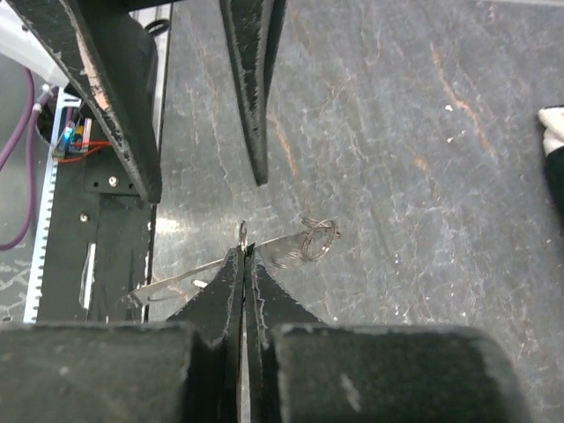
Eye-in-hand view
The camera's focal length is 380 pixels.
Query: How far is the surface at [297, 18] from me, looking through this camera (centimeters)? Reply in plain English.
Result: I'd estimate 53.2 cm.
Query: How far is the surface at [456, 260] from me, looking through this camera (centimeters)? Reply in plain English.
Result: I'd estimate 48.8 cm.
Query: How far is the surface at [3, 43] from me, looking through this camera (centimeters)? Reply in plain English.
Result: I'd estimate 28.7 cm.
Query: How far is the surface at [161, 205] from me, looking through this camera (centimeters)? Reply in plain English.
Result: I'd estimate 44.0 cm.
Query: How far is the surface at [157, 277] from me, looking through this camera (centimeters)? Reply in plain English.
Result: I'd estimate 42.0 cm.
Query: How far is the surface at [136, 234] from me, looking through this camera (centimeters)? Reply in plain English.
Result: I'd estimate 42.5 cm.
